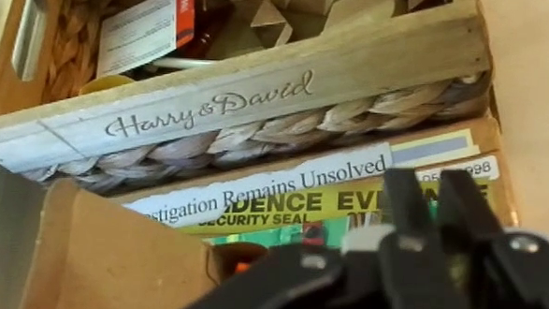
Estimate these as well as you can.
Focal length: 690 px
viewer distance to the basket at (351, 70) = 35.0 cm
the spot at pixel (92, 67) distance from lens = 52.4 cm
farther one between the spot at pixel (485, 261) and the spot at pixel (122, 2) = the spot at pixel (122, 2)
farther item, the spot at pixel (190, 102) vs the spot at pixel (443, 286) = the spot at pixel (190, 102)
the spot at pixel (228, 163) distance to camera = 43.0 cm
